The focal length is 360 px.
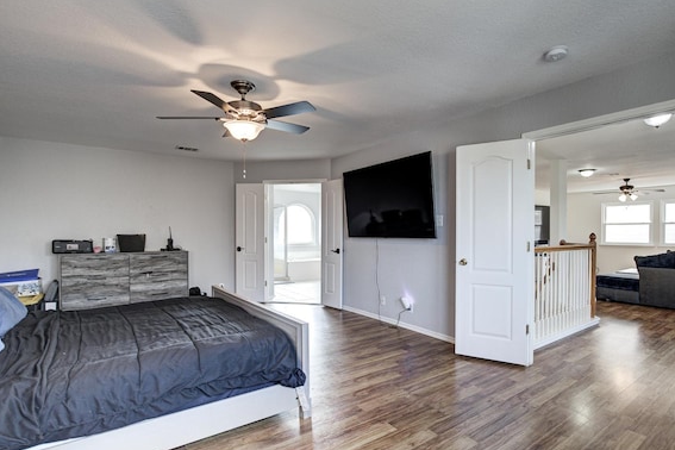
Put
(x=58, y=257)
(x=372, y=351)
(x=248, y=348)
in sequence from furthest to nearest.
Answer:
(x=58, y=257)
(x=372, y=351)
(x=248, y=348)

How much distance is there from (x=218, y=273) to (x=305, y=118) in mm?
3423

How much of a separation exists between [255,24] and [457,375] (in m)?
2.99

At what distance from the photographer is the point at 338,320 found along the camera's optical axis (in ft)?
15.9

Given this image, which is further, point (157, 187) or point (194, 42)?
point (157, 187)

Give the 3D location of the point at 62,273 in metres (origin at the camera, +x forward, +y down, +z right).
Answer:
(4.48, 0.59, -3.35)

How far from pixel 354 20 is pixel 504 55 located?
3.63ft

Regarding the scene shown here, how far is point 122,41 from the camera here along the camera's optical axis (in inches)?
89.5

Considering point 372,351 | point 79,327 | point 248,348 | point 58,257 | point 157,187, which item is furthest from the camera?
point 157,187

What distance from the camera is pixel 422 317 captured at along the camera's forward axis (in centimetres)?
421

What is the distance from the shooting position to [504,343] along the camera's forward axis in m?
3.21

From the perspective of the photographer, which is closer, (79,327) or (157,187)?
(79,327)

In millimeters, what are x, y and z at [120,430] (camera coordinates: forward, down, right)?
(1853, 1057, -1110)

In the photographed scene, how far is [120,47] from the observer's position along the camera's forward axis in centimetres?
234

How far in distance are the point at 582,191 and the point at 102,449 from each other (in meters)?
10.9

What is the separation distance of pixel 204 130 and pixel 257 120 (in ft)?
5.87

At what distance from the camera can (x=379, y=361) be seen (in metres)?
3.32

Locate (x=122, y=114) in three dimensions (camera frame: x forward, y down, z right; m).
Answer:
(3.69, -1.10, -2.15)

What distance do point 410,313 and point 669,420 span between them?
252cm

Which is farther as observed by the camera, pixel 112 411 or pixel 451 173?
pixel 451 173

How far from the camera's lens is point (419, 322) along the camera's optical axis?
4236mm

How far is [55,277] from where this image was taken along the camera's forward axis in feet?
15.8

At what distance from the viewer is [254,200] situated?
6058 mm
